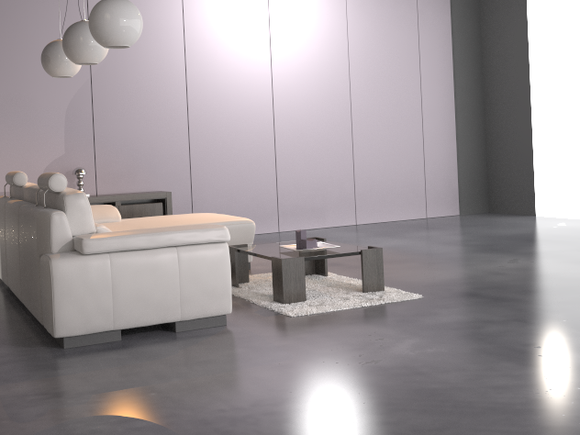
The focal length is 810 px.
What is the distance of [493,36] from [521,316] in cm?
653

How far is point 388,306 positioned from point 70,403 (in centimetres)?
210

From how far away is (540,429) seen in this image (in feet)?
8.63

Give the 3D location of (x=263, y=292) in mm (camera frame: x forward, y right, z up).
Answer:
(5331, -169, -482)

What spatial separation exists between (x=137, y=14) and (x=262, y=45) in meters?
4.44

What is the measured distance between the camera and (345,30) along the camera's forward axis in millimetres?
9360

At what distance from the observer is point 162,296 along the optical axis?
4.21 meters

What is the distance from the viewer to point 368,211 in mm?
9627

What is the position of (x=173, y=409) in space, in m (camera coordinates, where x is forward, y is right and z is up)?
(3.02, -0.42, -0.69)

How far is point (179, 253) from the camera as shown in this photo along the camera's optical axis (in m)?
4.24

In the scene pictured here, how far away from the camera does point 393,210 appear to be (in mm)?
9773

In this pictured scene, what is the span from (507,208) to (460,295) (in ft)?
17.9

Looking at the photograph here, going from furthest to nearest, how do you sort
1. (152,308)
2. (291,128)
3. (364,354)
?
(291,128) → (152,308) → (364,354)

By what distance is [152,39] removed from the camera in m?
8.40

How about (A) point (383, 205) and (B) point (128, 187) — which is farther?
(A) point (383, 205)

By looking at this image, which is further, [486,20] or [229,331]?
[486,20]

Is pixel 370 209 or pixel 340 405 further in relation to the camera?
pixel 370 209

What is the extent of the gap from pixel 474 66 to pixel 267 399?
26.2 feet

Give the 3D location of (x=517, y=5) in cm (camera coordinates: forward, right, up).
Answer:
(959, 274, 254)

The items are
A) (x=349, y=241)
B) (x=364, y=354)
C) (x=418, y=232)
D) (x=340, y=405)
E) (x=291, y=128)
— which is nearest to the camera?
(x=340, y=405)

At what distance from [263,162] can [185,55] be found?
1455 millimetres

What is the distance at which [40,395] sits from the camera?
3.29 meters

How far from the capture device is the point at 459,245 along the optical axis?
727 cm
